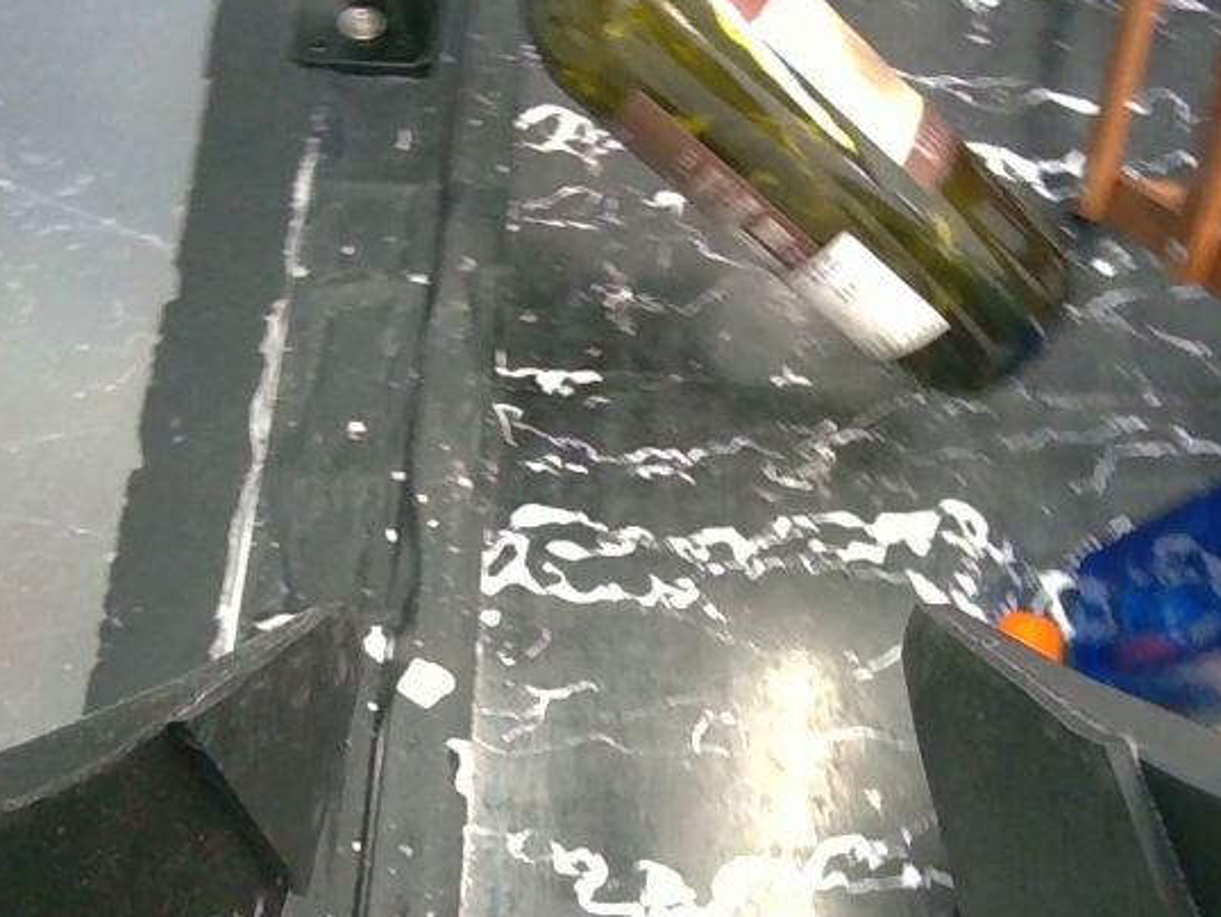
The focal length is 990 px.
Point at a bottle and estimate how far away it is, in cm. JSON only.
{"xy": [693, 41], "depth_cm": 28.6}
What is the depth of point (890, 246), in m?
0.315
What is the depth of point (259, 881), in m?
0.111
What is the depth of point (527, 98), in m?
0.489
